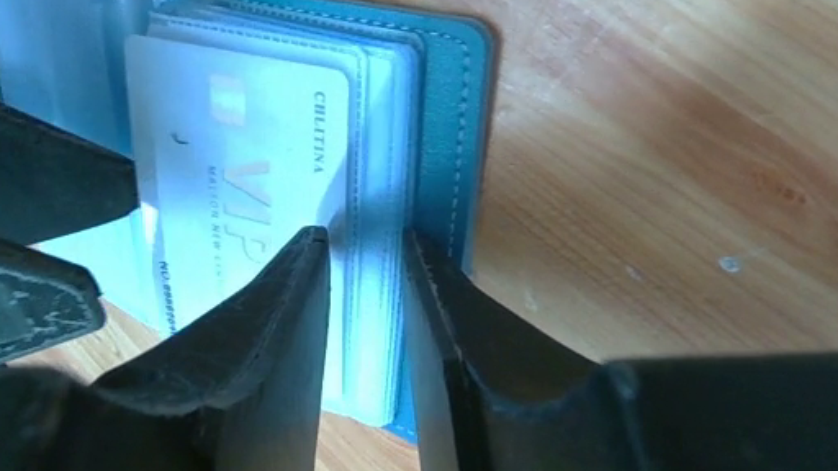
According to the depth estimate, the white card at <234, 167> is 16.0 centimeters from the camera.
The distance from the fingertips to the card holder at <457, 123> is 3.6 centimeters.
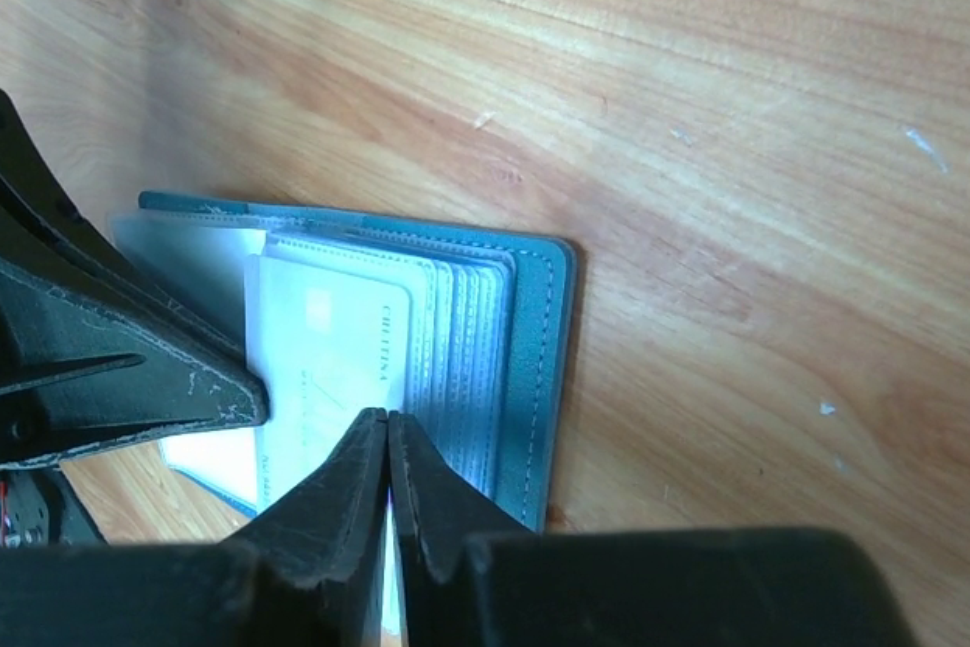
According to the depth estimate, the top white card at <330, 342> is 16.3 centimeters from the camera.
